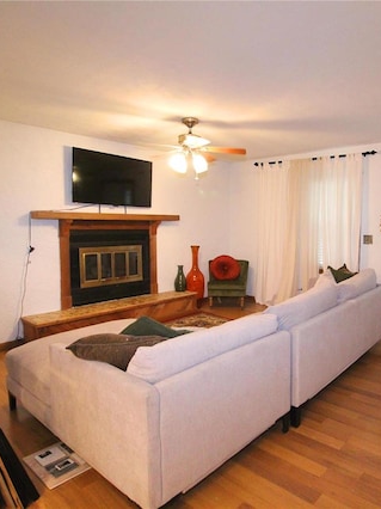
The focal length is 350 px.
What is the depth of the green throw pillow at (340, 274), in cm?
410.7
